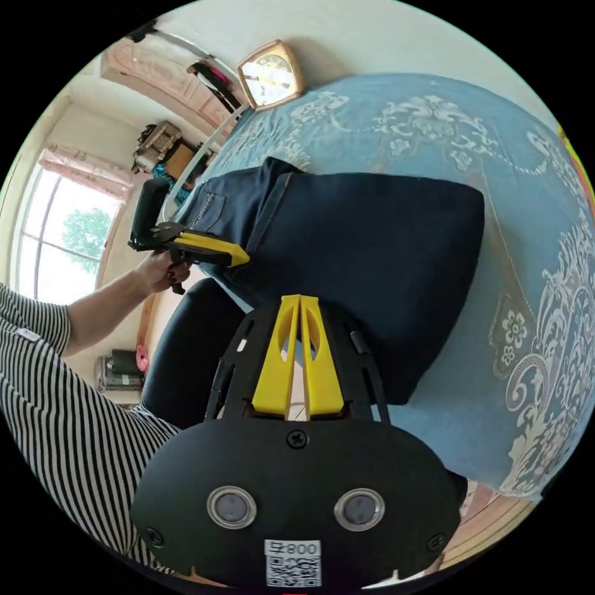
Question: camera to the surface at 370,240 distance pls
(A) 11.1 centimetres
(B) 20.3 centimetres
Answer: (B)

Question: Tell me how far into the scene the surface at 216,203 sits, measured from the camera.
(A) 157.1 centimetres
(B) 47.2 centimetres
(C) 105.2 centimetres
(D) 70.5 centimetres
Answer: (B)

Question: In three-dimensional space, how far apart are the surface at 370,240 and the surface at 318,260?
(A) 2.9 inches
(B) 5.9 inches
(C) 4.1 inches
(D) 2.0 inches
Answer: (A)

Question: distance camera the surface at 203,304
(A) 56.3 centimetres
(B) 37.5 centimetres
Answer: (B)

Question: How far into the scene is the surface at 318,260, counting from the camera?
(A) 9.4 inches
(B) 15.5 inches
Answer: (A)

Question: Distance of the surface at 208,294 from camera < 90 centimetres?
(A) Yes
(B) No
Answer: (A)

